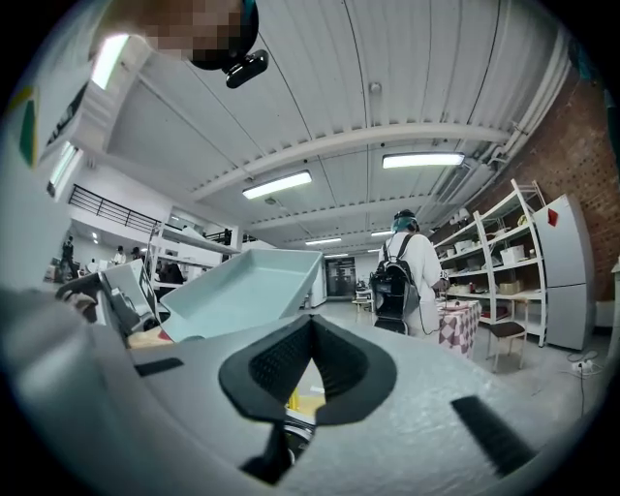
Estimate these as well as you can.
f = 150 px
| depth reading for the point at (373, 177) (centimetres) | 258 |
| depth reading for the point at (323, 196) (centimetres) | 321 |
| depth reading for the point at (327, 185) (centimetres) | 284 |
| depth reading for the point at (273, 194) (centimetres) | 305 |
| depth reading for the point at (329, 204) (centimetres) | 359 |
